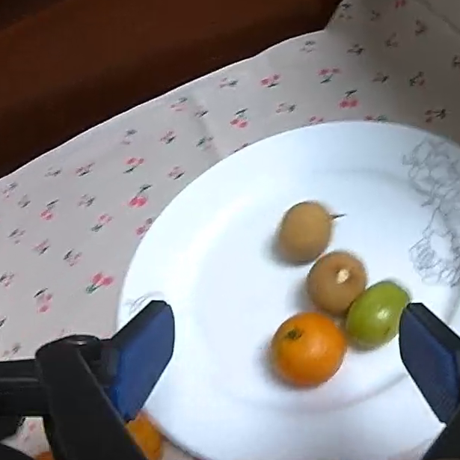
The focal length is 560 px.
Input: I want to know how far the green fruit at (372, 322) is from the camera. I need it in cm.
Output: Around 22.6 centimetres.
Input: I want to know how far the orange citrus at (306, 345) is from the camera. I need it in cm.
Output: Around 21.9 centimetres.
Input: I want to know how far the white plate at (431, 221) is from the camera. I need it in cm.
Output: Around 27.4 centimetres.
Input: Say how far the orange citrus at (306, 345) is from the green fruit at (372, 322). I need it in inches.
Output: Around 1.2 inches.
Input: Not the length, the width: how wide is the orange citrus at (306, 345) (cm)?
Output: Around 3.2 centimetres.
